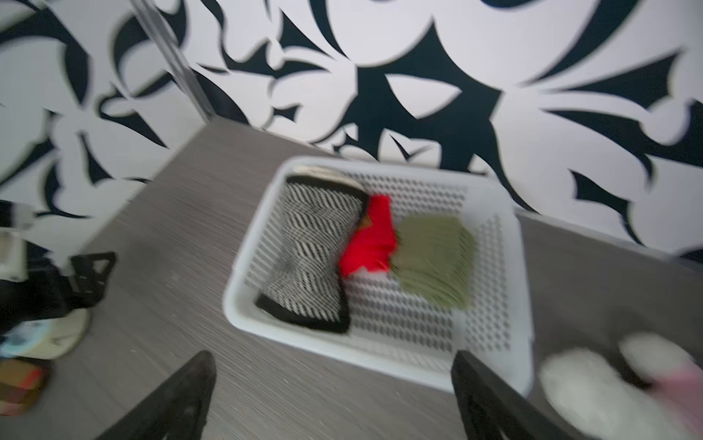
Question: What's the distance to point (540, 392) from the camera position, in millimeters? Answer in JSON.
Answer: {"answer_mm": 307}

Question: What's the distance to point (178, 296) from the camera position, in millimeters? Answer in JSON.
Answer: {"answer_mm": 443}

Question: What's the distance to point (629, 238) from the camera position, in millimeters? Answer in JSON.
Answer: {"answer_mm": 402}

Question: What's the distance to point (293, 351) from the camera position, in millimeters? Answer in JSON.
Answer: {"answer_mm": 373}

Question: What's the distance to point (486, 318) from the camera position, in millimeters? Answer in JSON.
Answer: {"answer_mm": 309}

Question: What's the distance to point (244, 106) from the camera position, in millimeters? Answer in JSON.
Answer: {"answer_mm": 640}

